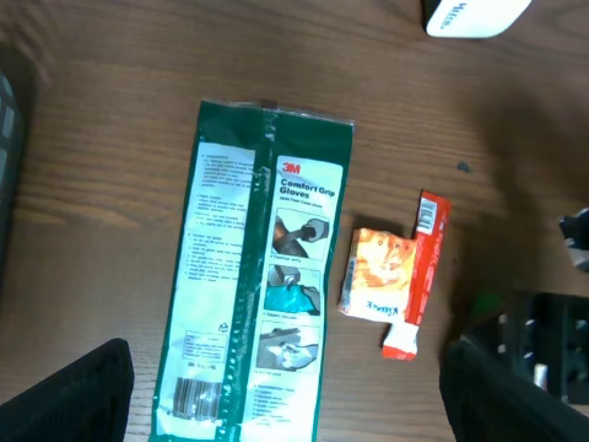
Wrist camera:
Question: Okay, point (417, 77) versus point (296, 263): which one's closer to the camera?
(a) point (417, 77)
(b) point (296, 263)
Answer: (b)

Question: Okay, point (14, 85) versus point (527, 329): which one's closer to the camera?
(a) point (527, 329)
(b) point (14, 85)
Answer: (a)

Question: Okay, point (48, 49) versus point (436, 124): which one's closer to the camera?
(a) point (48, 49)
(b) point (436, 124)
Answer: (a)

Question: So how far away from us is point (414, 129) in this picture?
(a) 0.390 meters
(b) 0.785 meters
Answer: (a)

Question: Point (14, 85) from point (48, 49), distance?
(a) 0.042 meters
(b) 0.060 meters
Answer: (a)

